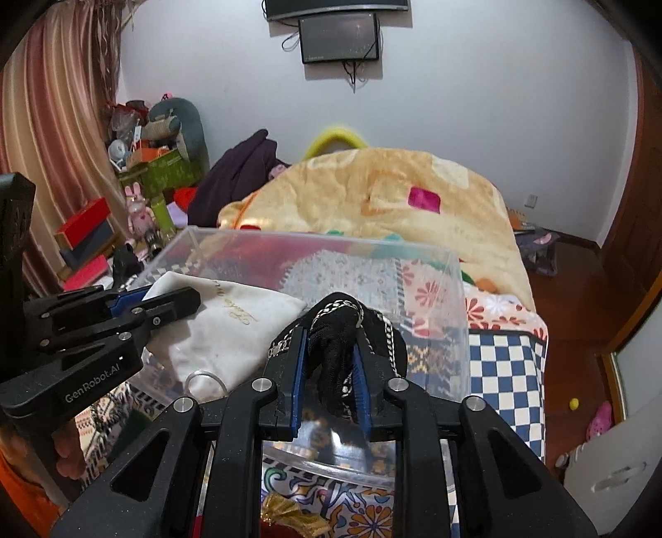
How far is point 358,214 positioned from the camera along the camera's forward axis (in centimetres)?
59.3

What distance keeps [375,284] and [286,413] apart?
0.163 metres

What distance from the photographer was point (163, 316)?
0.125m

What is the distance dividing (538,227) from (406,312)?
1.385 metres

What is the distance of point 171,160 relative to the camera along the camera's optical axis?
1275mm

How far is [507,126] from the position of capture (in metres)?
0.977

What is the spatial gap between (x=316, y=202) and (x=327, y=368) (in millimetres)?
590

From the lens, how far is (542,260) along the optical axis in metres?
1.041

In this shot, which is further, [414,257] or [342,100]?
[342,100]

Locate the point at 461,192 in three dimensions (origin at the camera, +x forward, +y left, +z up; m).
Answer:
(0.589, -0.371, 0.221)

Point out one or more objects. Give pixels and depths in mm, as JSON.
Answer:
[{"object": "white pouch", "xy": [232, 327], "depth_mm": 161}, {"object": "bin", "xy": [451, 298], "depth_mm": 155}]

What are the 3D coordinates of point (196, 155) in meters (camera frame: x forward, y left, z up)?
(1.413, 0.840, 0.789)

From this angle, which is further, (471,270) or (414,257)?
(471,270)

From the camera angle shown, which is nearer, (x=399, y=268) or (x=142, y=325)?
(x=142, y=325)

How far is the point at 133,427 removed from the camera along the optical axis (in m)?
0.152

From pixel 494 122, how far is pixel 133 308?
1.623 meters

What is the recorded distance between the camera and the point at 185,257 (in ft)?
0.779

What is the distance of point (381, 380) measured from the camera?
77mm
